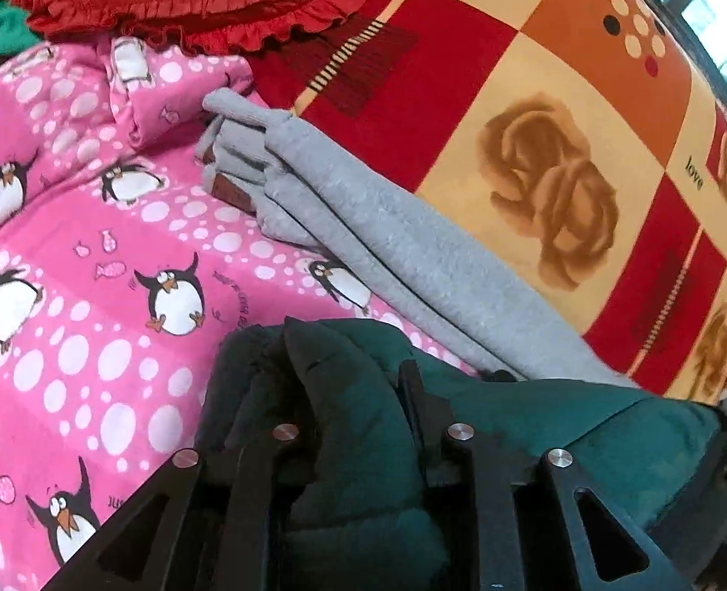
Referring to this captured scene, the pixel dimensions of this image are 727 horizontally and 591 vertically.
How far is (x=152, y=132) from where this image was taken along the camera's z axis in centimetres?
19.6

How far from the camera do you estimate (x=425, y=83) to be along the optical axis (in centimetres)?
27.1

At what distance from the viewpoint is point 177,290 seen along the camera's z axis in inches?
6.66

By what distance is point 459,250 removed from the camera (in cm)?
27.1

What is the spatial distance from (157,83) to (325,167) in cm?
15.8

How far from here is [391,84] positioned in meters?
0.27

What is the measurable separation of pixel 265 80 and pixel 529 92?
267 millimetres

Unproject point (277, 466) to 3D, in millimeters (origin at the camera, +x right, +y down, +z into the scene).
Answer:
(-22, 43, 73)

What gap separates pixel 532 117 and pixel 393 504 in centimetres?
35.3

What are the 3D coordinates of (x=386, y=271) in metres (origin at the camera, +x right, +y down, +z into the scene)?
(0.017, -0.018, 0.243)

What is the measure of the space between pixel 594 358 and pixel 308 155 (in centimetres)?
37.4

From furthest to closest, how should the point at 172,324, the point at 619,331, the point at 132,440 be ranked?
the point at 619,331, the point at 172,324, the point at 132,440

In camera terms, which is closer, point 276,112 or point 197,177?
point 276,112

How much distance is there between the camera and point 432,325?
250 millimetres

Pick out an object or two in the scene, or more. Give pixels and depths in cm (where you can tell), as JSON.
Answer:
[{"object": "grey garment", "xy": [373, 221], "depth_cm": 22.7}, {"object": "green jacket", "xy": [559, 418]}, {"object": "pink penguin blanket", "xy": [79, 317]}, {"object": "checked bedspread", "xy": [559, 102], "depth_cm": 26.4}]

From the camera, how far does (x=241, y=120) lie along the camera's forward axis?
202 millimetres

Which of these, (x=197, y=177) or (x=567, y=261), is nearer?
(x=197, y=177)

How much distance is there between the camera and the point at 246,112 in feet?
0.66
